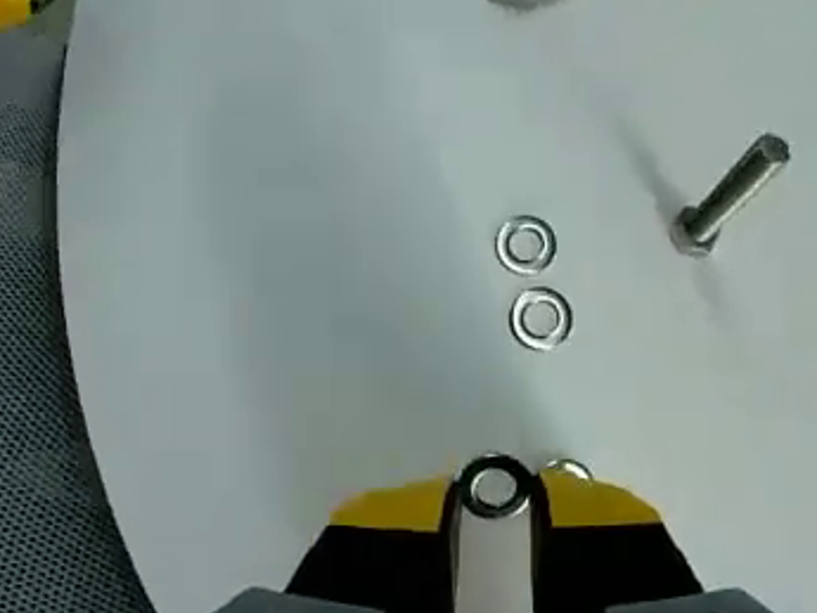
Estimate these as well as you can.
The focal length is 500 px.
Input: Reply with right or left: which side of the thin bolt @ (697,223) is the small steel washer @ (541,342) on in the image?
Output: left
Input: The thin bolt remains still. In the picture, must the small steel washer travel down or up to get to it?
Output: up
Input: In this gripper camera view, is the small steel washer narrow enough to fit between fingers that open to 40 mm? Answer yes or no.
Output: yes
